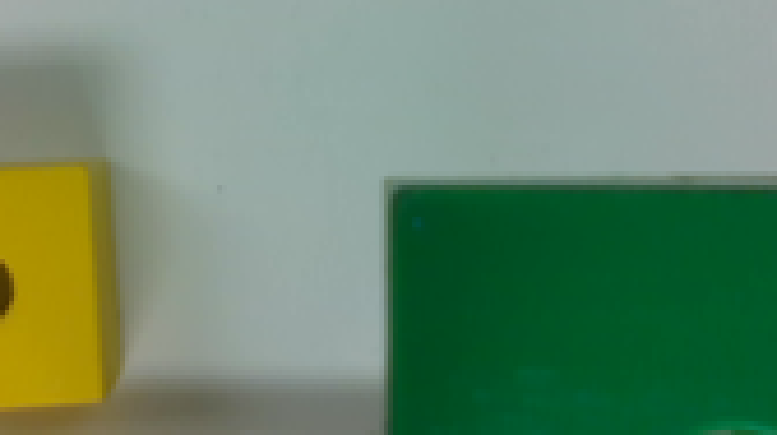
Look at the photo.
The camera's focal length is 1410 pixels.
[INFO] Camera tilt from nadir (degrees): 9°
